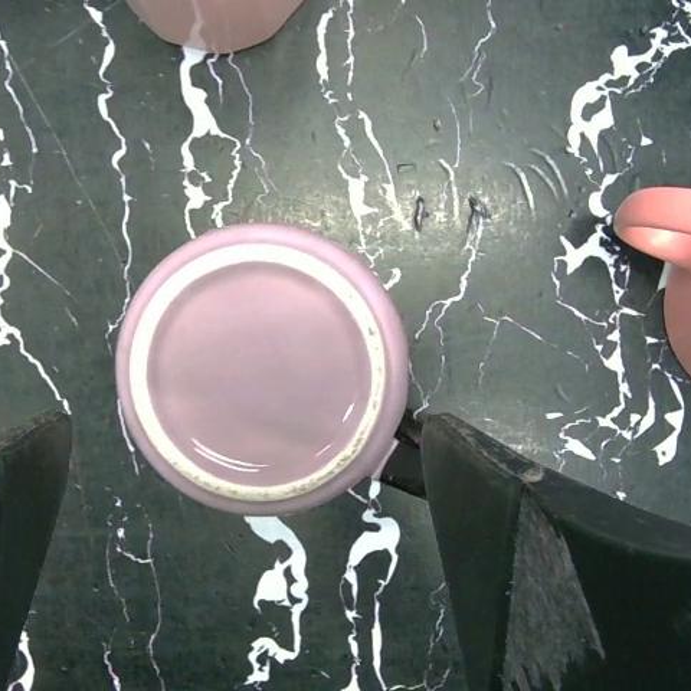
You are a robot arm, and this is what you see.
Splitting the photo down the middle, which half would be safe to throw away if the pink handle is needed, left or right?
left
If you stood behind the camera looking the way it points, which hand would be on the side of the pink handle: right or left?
right
